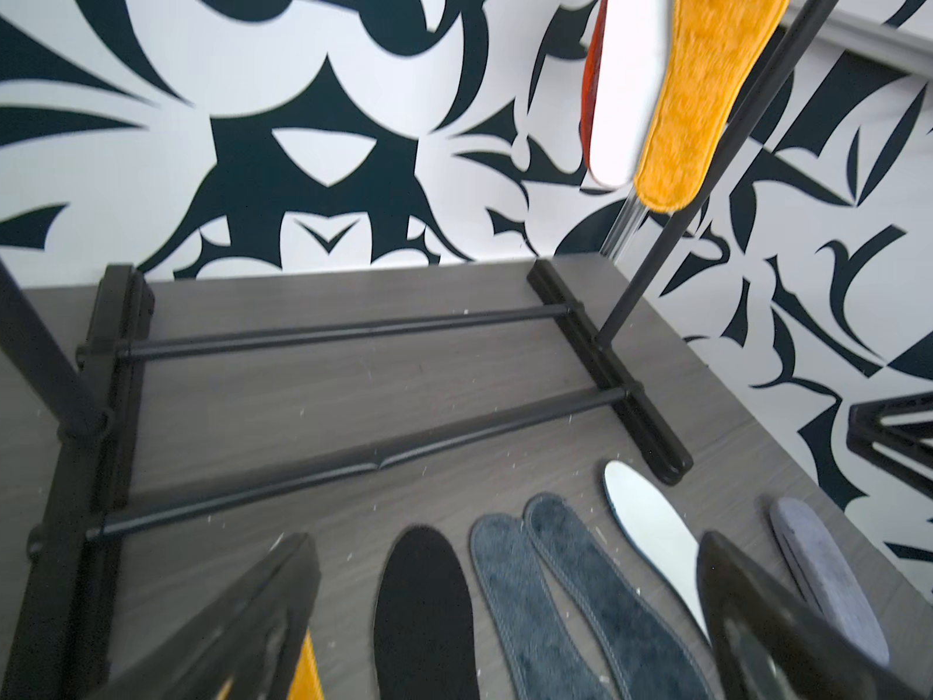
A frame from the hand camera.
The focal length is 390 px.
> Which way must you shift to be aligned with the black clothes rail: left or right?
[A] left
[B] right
A
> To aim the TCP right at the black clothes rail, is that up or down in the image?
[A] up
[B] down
B
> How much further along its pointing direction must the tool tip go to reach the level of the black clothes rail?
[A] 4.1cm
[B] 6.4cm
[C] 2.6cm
B
